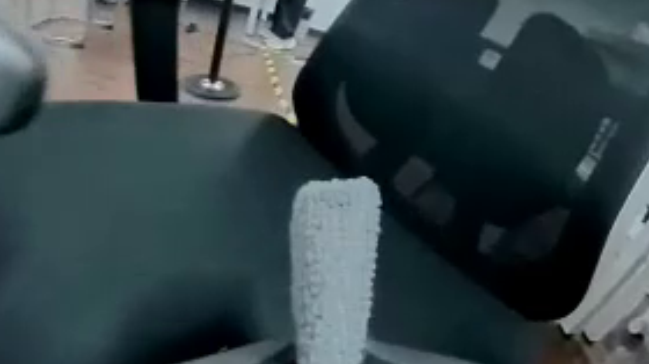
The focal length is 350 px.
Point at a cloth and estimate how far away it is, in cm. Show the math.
Position in the image: (334, 265)
Edge pixels: (293, 319), (369, 319)
Size in pixels = 369 − 293 = 76 px
Actual size ≈ 2.0 cm
Depth = focal length × actual size / size in pixels = 350 × 2.0 / 76 = 9.2 cm
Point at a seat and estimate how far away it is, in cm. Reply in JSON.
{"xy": [107, 205], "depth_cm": 24.2}
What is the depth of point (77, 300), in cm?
17.2
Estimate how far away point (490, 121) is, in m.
0.380
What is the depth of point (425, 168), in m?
0.427
